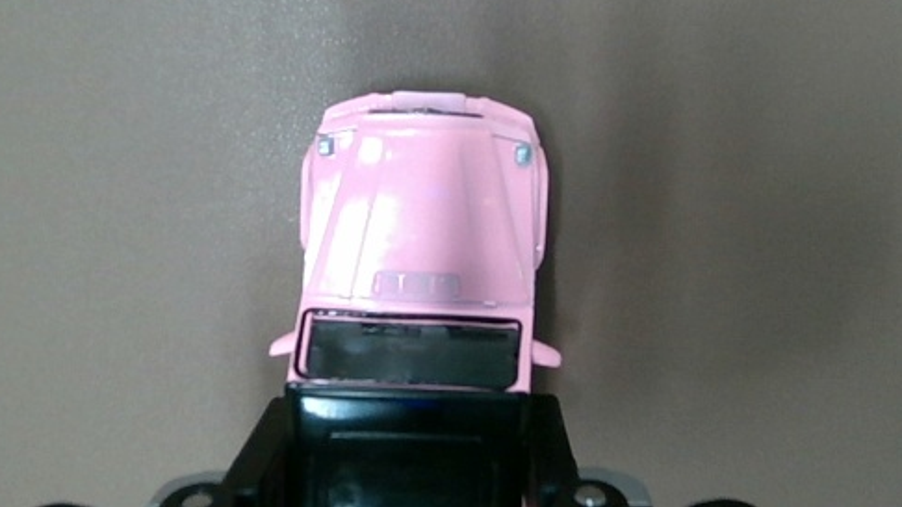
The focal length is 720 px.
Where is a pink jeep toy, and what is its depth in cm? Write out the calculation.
Pixel: (424, 184)
Opposite edges: (413, 386), (424, 92)
Size in pixels = sqrt((424 - 413)**2 + (386 - 92)**2) = 294 px
Actual size ~ 5.9 cm
Distance = focal length * actual size / size in pixels = 720 * 5.9 / 294 = 14.4 cm
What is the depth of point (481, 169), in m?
0.138
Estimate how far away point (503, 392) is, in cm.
12.5
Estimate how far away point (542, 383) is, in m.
0.173
